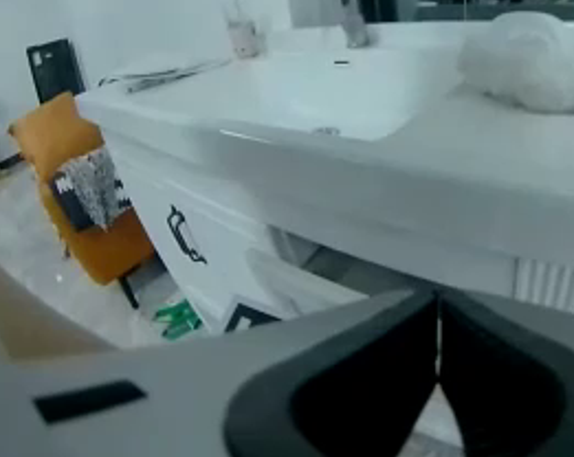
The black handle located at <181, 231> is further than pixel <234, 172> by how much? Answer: 0.389 metres
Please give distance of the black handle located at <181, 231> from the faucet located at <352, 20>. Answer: 0.530 metres
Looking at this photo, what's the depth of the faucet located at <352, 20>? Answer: 0.561 metres
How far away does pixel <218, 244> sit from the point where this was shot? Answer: 0.610 metres
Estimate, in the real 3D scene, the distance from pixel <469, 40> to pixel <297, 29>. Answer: 0.592 metres
